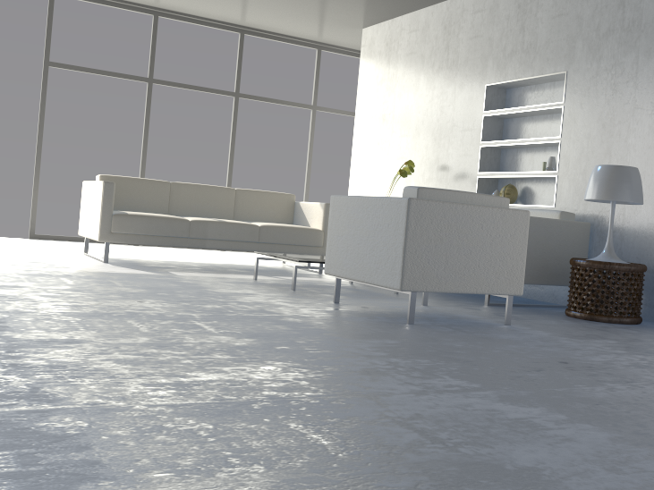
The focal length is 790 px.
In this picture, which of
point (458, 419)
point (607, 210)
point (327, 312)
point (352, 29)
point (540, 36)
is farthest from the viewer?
point (352, 29)

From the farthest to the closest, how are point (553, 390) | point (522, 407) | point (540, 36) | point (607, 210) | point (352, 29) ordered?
1. point (352, 29)
2. point (540, 36)
3. point (607, 210)
4. point (553, 390)
5. point (522, 407)

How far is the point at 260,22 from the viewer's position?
8.56 meters

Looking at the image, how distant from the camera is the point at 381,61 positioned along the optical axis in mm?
7970

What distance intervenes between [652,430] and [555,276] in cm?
326

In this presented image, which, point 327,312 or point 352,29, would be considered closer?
point 327,312

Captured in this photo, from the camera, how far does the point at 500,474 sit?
152 cm

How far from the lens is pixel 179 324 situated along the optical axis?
3150 mm

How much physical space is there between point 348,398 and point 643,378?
4.08 feet

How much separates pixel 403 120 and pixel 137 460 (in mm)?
6359

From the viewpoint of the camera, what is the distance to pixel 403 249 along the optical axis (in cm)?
368

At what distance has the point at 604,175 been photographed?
15.1 ft

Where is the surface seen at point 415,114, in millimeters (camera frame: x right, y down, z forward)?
(827, -1223, 7349)

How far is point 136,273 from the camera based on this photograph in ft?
17.2

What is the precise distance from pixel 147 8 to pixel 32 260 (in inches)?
149

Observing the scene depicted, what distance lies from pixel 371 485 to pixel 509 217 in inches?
107

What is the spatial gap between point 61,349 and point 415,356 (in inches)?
46.5

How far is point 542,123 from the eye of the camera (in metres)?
6.11

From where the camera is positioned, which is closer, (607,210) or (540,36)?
(607,210)

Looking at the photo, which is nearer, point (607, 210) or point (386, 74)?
point (607, 210)

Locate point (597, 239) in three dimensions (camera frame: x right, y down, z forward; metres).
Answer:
(1.82, -0.04, 5.26)

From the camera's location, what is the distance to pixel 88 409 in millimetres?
1782

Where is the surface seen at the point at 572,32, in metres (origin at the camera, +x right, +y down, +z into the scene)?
(1.76, -1.53, 5.58)
